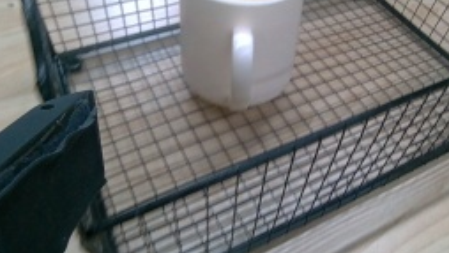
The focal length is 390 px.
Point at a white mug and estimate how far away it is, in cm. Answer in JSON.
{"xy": [244, 18], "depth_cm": 21.6}
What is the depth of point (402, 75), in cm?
33.9
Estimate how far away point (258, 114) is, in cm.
29.5
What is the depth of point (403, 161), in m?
0.279
